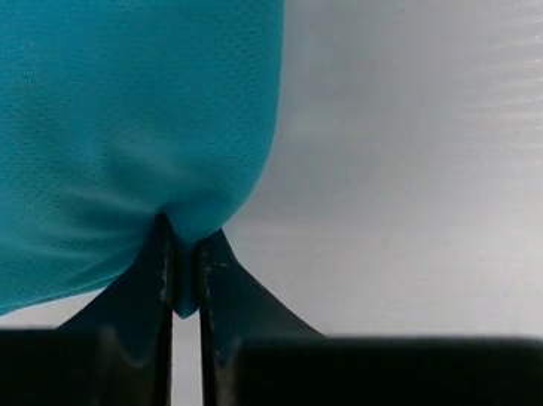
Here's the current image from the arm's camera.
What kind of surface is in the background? A plain, pale whitish-grey surface
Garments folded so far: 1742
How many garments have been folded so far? 1742 garments
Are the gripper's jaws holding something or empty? The jaws are closed on a pinched bit of fabric.
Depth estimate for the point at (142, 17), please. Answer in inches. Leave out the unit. 4.4
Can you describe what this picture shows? A dark two-fingered gripper pinches the edge of a teal piece of fabric above a pale, plain surface.
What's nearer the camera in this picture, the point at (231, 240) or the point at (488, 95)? point at (488, 95)
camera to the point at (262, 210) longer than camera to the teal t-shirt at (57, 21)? Yep.
